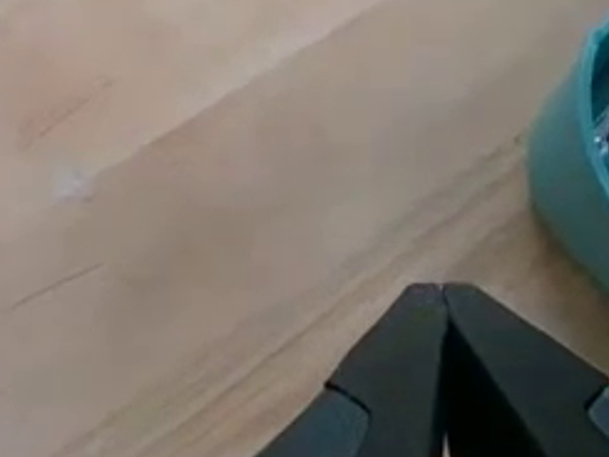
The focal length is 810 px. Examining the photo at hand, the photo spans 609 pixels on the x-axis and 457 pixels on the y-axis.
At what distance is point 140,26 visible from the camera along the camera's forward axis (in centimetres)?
19.7

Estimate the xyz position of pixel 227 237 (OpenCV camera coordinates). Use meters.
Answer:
(-0.018, 0.002, 0.192)

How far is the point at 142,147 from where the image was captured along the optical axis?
194 mm

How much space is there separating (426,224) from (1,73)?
0.351 feet

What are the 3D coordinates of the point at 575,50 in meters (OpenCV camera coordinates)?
(0.071, -0.047, 0.204)

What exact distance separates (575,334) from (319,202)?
71mm

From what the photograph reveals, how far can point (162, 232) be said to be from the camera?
0.629 feet

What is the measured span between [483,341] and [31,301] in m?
0.131

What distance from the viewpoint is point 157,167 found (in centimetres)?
19.3

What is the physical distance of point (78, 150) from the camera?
19.3 cm

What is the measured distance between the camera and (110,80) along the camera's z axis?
19.5 centimetres

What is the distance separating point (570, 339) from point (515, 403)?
5.24 inches

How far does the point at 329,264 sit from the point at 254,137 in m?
0.035

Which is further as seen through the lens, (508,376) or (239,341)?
(239,341)

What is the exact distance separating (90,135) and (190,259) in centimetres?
3.8

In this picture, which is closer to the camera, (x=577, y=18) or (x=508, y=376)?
(x=508, y=376)

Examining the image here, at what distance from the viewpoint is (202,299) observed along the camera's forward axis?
0.190m

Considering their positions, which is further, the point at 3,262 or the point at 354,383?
the point at 3,262

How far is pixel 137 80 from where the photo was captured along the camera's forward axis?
19.6 centimetres

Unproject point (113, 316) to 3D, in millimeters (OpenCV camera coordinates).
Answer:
(-43, 20, 189)

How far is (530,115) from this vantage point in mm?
201
